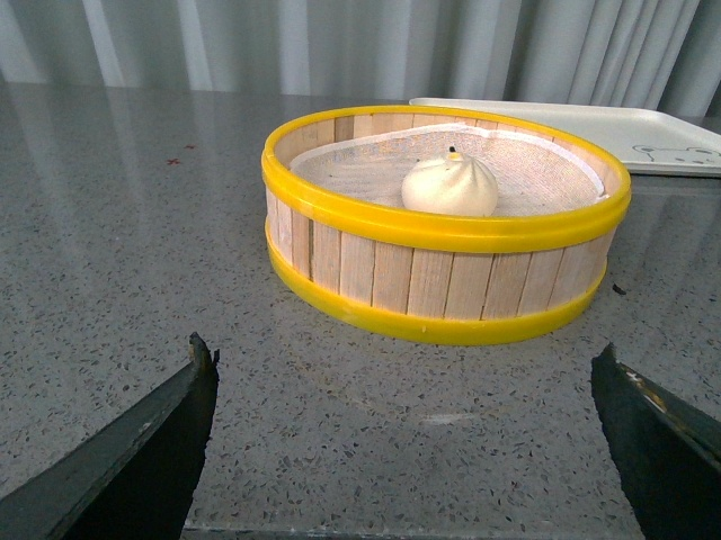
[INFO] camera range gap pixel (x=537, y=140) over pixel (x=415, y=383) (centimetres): 14.1
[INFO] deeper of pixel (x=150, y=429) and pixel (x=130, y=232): pixel (x=130, y=232)
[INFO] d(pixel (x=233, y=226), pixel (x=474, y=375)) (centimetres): 20.0
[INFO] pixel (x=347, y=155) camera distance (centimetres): 35.6
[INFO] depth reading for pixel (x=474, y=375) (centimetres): 20.4
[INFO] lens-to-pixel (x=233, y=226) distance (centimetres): 32.0
